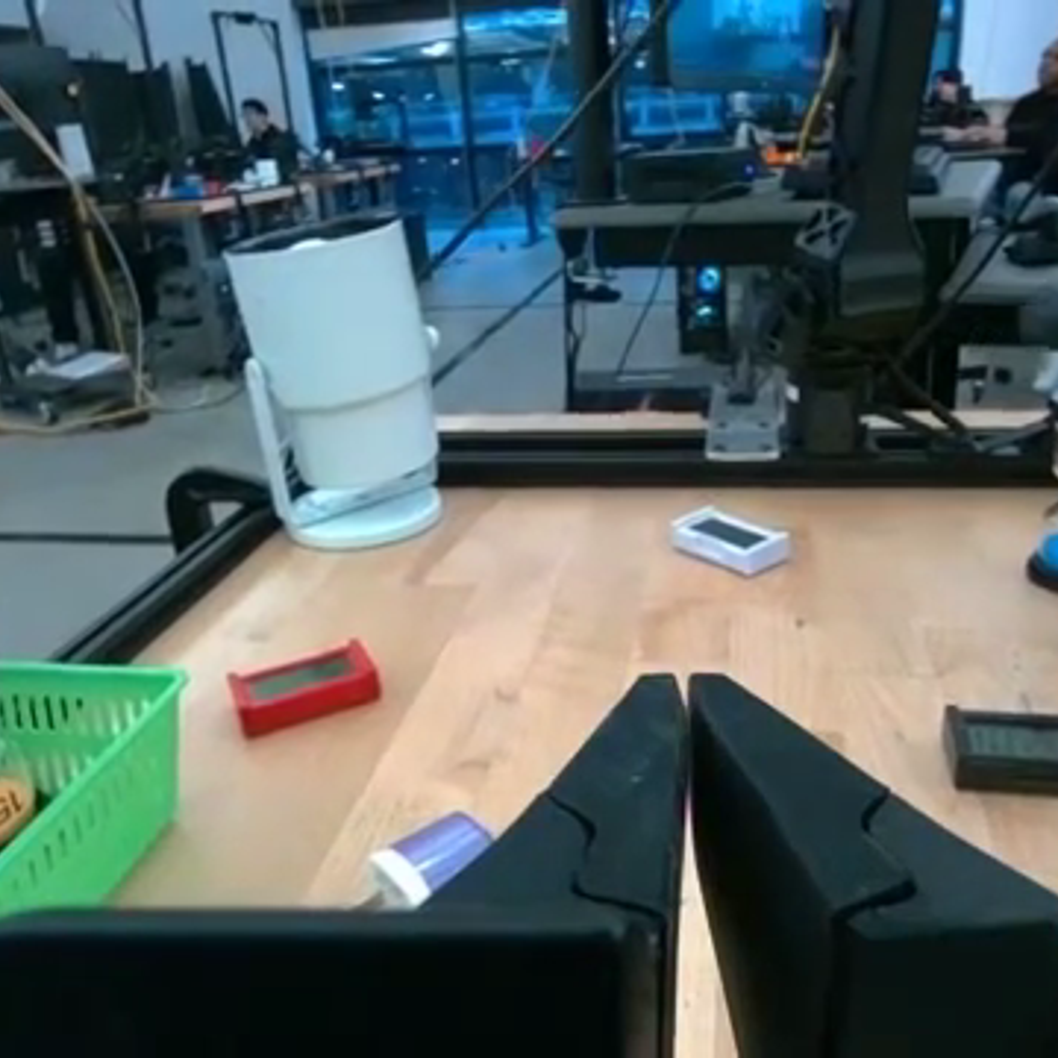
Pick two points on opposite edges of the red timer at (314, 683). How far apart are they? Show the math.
Physical size ≈ 6.0 cm
Endpoints: (236, 708), (371, 666)
Size in the image = √((371 - 236)² + (708 - 666)²) = 141 px
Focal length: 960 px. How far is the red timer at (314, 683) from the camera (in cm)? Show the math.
Depth = focal length · physical size / size in the image = 960 · 6.0 / 141 = 40.9 cm
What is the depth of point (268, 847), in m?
0.35
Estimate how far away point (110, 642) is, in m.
0.47
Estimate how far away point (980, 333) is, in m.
0.94
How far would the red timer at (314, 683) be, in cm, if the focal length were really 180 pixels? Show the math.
Depth = focal length · physical size / size in the image = 180 · 6.0 / 141 = 7.7 cm
